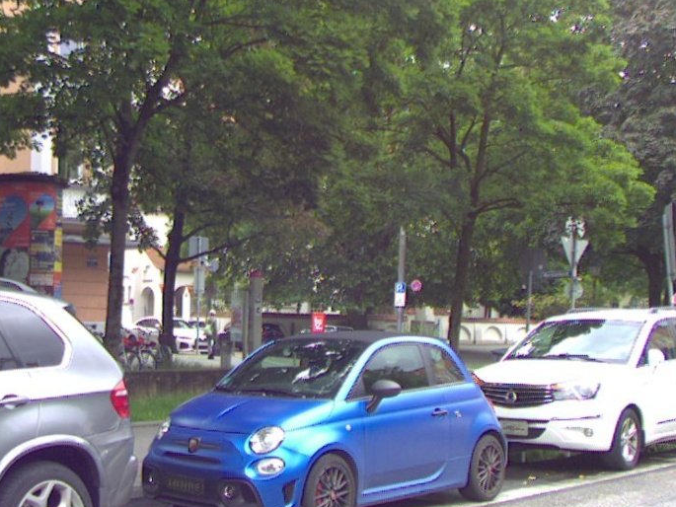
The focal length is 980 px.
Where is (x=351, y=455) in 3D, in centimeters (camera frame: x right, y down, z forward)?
(9, 150, 768)

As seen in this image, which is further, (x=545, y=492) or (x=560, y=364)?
(x=560, y=364)

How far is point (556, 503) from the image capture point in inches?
353

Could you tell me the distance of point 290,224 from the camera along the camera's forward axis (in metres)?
26.0

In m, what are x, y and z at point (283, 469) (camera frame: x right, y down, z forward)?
(-0.39, 1.49, 7.03)

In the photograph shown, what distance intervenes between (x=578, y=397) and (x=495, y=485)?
2481 mm

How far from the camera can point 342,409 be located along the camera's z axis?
24.8 ft

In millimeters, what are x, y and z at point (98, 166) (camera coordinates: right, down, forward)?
(-4162, -1493, 16791)

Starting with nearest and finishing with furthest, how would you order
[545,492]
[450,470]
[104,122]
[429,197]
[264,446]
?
[264,446], [450,470], [545,492], [104,122], [429,197]

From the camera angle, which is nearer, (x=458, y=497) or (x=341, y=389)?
(x=341, y=389)

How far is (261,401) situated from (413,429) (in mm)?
1359

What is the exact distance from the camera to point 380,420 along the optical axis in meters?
7.85

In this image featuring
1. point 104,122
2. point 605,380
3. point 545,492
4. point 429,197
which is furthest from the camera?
point 429,197

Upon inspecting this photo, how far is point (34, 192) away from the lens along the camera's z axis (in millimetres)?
18132

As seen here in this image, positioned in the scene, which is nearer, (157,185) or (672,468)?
(672,468)

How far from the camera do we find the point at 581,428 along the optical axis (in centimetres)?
1138

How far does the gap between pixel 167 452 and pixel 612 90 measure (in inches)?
1140

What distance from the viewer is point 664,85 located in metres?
33.8

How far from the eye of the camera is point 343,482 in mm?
7426

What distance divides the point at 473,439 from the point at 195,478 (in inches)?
111

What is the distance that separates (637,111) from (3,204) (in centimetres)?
2196

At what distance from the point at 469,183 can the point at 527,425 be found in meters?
12.3

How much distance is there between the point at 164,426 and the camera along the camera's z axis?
306 inches
